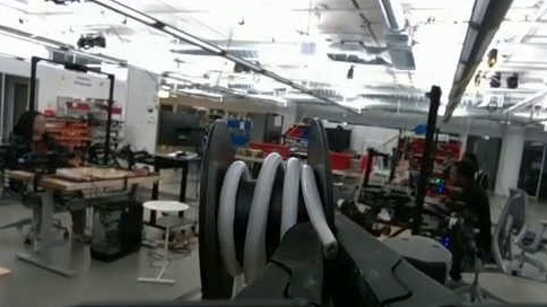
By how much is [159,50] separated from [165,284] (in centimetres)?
352.3

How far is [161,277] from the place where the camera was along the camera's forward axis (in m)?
3.439

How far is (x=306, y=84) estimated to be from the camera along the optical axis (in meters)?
5.568

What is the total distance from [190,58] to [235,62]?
2.304 ft

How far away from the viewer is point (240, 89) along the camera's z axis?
5625mm

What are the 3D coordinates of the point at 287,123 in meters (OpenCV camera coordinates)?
(0.225, -0.453, 5.646)

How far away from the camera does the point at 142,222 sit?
4055mm

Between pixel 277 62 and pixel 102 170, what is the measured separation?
2.915 m

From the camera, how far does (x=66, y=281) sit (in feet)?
10.371

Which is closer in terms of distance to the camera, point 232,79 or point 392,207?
point 392,207

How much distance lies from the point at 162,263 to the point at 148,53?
3176 millimetres

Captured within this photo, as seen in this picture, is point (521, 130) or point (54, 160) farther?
point (521, 130)

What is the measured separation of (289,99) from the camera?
5634mm

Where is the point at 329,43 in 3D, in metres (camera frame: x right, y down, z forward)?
(0.809, -1.575, 5.272)

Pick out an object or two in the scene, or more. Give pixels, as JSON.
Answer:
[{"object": "disc", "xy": [267, 205]}]

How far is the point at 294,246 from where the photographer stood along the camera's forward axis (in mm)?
81

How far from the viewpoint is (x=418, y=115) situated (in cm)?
519.0

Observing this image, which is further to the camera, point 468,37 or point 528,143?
point 528,143
